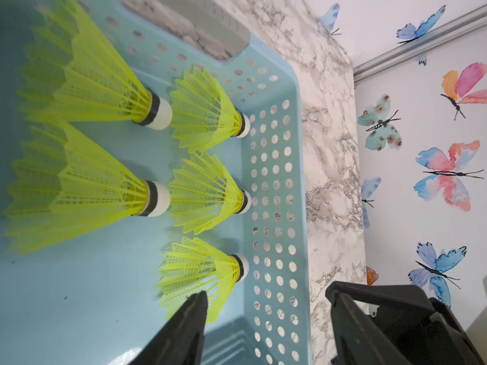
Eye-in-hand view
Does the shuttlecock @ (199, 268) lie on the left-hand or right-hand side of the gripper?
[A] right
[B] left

B

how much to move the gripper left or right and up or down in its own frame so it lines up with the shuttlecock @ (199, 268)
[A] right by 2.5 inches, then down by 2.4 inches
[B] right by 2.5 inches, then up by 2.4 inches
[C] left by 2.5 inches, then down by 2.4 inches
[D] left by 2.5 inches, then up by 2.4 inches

C

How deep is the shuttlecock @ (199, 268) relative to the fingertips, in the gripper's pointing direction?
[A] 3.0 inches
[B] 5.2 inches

A

